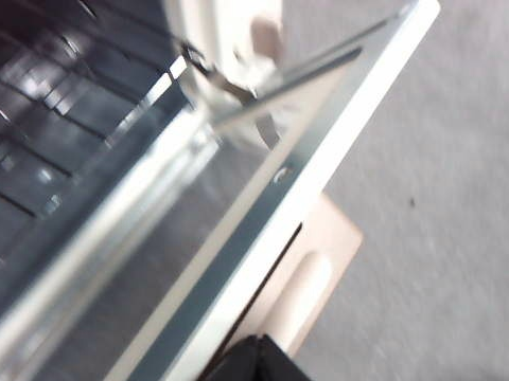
(1) How far would my fingertips travel in a straight line to get to the handle located at 318,270?
Solution: 34 mm.
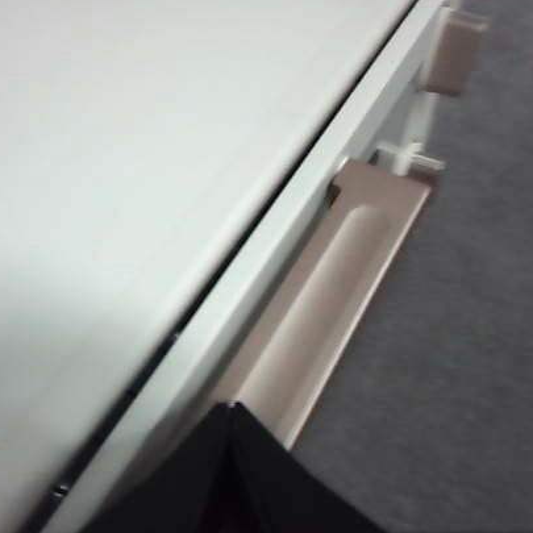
(2) How far would my fingertips travel in a straight line to get to the handle located at 324,317?
Solution: 39 mm.
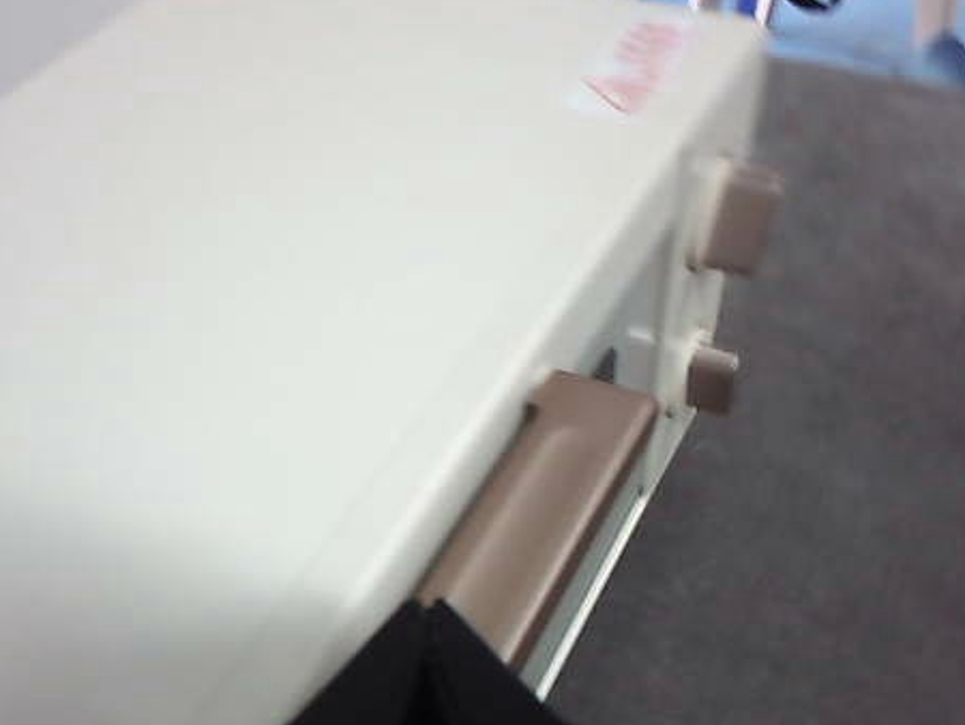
(3) How far would my fingertips travel in a straight line to get to the handle located at 545,500?
Solution: 85 mm.
